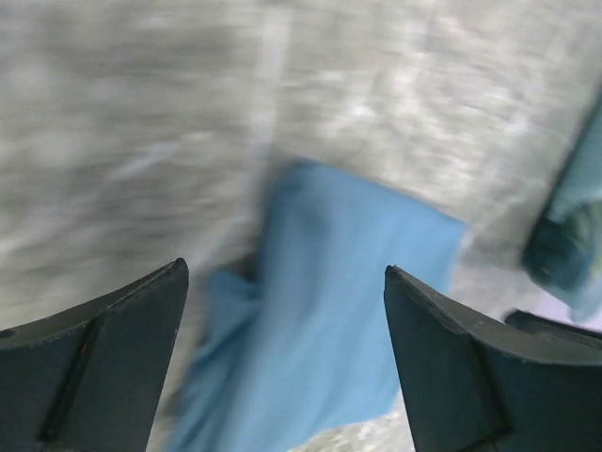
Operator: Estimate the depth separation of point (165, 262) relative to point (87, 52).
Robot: 5 cm
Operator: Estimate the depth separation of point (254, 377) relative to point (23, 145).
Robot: 7 cm
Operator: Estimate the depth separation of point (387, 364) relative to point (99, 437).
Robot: 19 cm
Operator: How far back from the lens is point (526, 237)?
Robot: 47 cm
